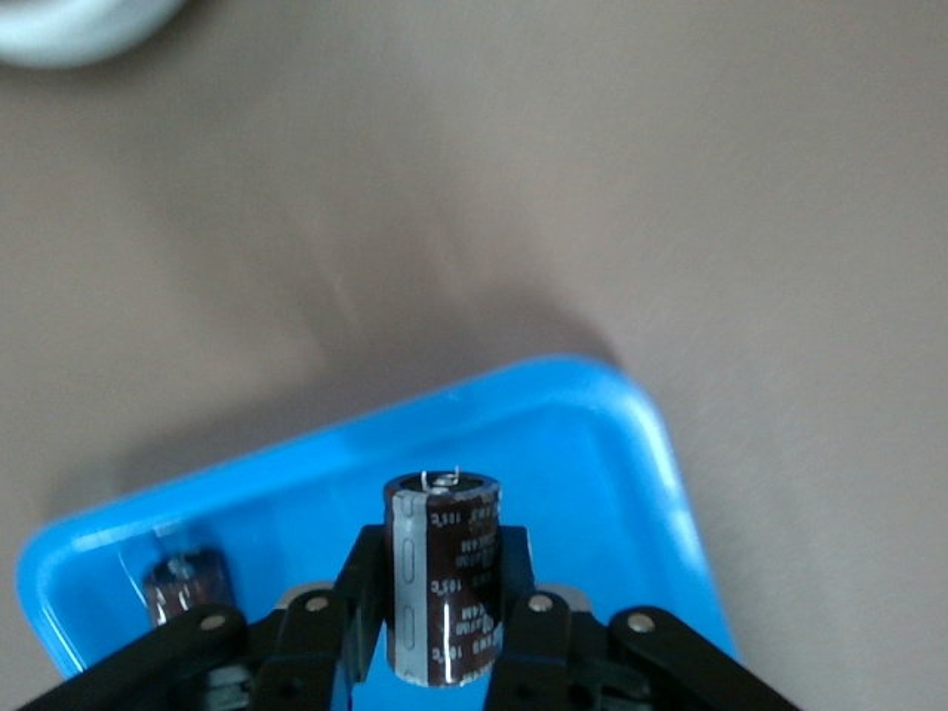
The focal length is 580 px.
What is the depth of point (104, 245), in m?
0.218
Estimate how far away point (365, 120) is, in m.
0.198
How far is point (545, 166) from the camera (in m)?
0.196
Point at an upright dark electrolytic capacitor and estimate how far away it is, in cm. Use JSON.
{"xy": [443, 578], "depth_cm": 13.0}
